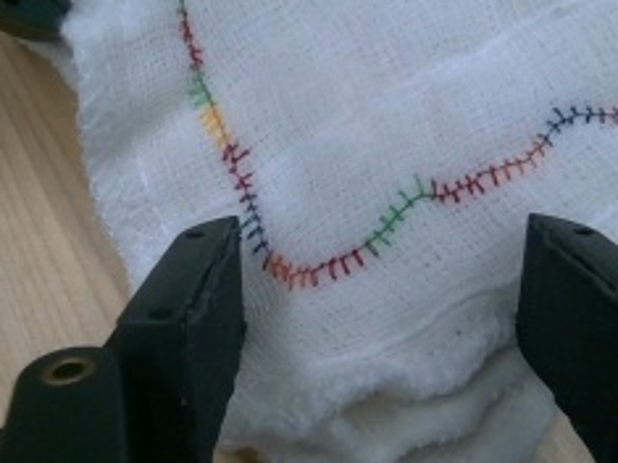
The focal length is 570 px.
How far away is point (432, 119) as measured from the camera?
0.108 metres

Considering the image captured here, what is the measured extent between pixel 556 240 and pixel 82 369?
0.063 metres

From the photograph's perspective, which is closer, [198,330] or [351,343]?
[198,330]

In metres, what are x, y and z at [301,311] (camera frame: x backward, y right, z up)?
(-0.097, -0.001, -0.013)

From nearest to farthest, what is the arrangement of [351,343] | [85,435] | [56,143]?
[85,435] < [351,343] < [56,143]

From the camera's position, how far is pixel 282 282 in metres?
0.098

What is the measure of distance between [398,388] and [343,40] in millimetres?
67

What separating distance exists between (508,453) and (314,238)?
52 mm

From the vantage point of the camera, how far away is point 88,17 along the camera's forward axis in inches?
4.46

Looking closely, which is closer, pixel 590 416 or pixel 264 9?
pixel 590 416

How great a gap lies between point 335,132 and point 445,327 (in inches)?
1.64

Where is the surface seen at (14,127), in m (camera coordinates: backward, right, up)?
(-0.133, -0.067, 0.024)

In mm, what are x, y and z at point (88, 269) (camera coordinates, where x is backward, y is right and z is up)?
(-120, -45, -8)

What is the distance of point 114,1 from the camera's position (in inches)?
4.56

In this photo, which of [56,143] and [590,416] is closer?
[590,416]

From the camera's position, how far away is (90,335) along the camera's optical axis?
0.115 meters

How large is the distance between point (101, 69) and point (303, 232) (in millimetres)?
51

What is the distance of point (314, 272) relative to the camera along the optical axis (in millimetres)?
103

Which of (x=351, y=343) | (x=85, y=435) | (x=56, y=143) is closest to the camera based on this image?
(x=85, y=435)

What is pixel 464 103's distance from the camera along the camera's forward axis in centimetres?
10.9

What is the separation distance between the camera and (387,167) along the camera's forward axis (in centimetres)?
10.6

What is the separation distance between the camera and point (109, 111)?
0.368 feet

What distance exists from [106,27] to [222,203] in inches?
1.75
